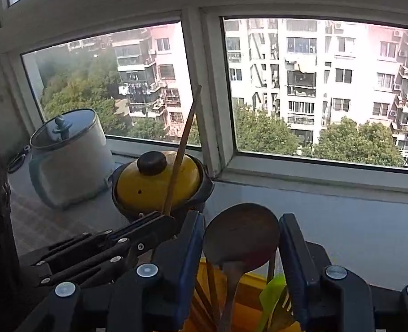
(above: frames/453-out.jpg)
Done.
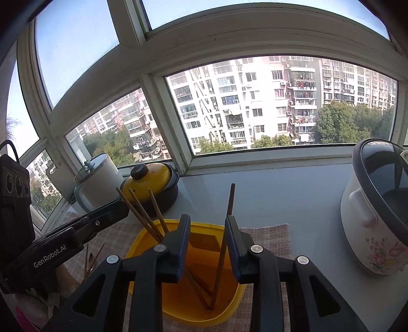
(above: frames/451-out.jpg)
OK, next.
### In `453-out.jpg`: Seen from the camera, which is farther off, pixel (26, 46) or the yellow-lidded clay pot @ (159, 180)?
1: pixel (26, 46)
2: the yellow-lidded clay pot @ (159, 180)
1

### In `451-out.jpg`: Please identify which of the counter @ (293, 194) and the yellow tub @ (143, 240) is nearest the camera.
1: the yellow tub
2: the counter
1

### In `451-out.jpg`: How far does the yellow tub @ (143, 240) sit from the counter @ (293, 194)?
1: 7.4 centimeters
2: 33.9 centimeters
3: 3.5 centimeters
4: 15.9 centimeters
2

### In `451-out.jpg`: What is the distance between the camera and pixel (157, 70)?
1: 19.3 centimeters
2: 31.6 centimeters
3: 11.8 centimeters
2

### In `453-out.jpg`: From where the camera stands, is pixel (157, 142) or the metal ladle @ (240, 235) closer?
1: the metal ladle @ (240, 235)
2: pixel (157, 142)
1

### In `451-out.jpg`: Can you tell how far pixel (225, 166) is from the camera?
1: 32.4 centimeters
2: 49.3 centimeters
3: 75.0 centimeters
2

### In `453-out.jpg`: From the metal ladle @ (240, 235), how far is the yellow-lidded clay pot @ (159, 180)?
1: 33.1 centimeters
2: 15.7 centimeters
1

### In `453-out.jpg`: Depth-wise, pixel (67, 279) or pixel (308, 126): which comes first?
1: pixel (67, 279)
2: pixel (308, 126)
1

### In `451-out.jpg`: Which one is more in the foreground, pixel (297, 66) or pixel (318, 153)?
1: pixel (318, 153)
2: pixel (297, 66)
2

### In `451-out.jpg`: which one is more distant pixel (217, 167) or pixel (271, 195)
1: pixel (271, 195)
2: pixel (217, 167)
2

